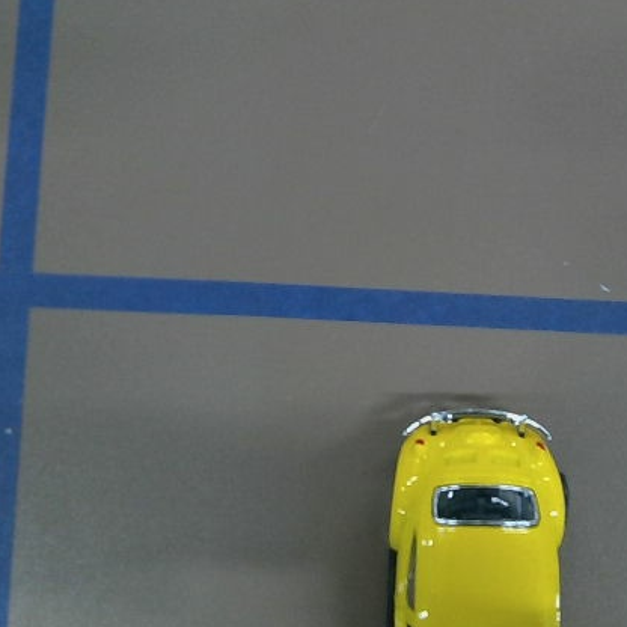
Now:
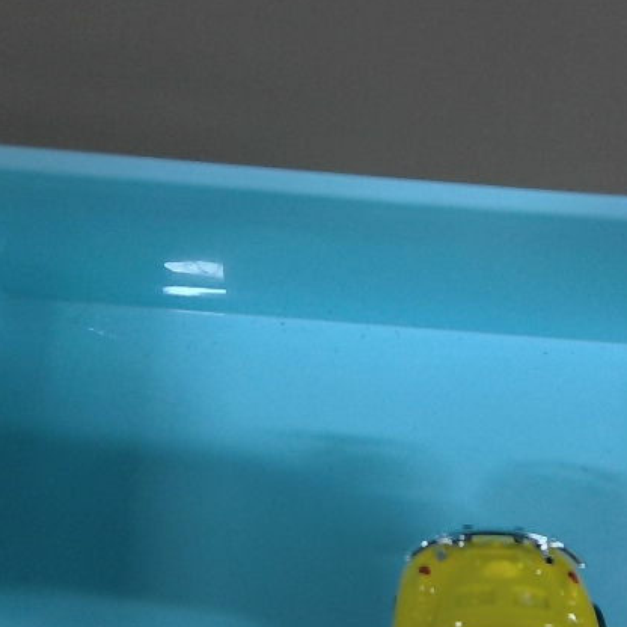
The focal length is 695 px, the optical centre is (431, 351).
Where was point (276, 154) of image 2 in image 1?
out of view
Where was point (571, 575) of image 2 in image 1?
moved
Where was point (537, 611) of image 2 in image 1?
moved
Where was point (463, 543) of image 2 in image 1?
moved
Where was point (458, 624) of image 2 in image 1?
moved
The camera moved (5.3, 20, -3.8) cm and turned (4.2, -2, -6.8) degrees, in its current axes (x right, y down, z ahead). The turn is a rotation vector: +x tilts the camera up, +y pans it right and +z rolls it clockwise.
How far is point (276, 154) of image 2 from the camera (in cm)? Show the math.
Same point in image 1: out of view, so can't triangulate
Estimated depth ~ 22.9 cm
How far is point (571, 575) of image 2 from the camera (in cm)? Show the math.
Same point in image 1: it moved, so can't triangulate
Estimated depth ~ 15.4 cm
